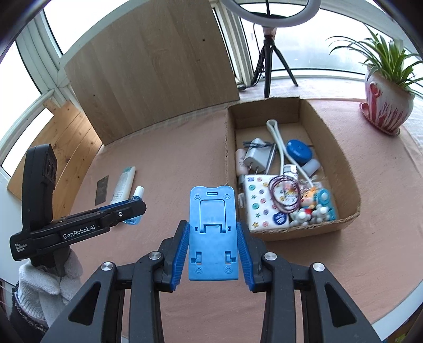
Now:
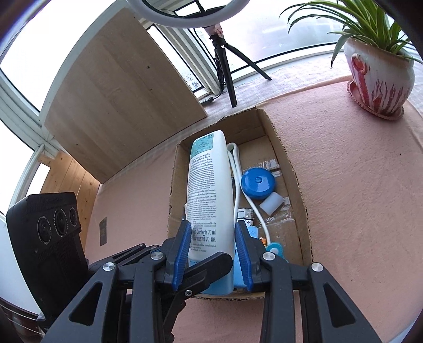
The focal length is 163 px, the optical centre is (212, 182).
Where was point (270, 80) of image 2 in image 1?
[297, 86]
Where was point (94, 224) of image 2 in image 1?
[89, 182]
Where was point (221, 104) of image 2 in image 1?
[254, 93]
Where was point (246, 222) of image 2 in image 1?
[293, 175]
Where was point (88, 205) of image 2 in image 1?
[84, 163]
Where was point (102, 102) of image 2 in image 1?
[142, 57]
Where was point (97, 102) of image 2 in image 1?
[137, 56]
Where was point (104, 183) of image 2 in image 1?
[108, 144]
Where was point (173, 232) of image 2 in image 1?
[229, 174]
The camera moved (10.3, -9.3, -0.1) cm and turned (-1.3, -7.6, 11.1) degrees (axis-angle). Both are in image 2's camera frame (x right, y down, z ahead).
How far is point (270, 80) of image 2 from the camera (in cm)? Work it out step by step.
Match in image 1: (297, 86)
Lens distortion: too large to triangulate
Estimated depth ≈ 37.3 cm
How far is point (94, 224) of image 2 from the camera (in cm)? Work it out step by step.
Match in image 1: (89, 182)
Lens distortion: too large to triangulate
Estimated depth ≈ 49.3 cm
